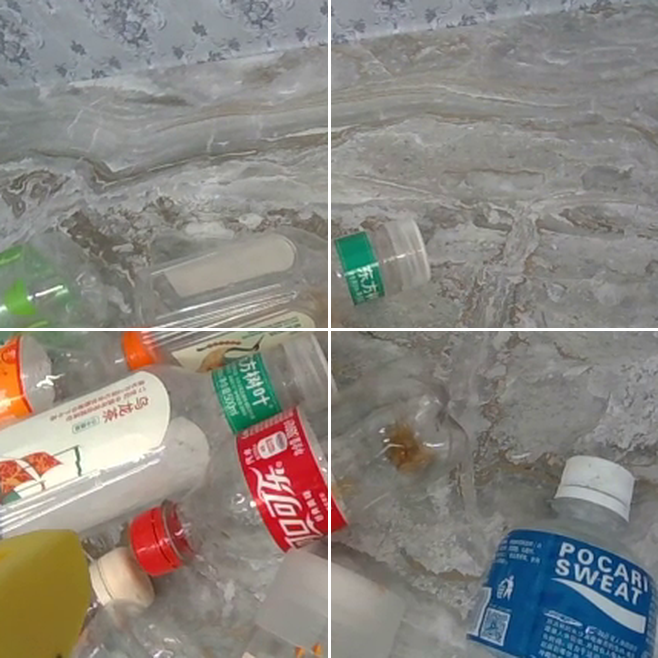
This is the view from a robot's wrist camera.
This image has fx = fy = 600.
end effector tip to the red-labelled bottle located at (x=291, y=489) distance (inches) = 6.7
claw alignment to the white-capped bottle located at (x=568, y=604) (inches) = right by 2.7 / down by 4.4
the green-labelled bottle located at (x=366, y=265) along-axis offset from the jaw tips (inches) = 9.5
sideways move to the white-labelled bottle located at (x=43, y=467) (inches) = left by 5.9
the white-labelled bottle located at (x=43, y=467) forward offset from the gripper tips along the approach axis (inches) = 5.9
